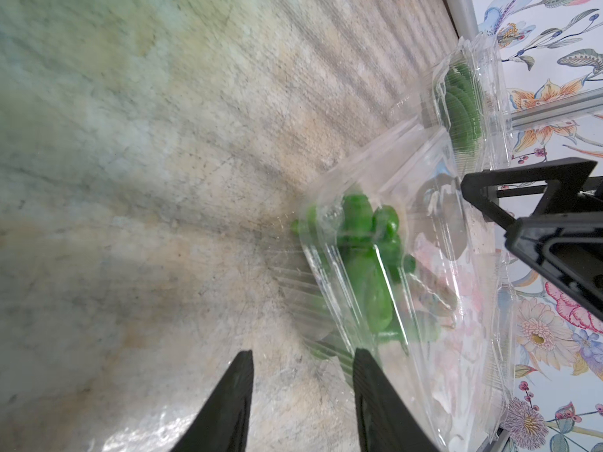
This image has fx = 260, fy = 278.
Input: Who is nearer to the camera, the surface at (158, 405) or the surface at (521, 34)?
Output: The surface at (158, 405).
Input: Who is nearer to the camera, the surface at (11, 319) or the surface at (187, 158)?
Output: The surface at (11, 319).
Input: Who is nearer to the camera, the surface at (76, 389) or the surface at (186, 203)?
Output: The surface at (76, 389).
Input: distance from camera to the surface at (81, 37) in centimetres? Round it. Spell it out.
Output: Nine centimetres.
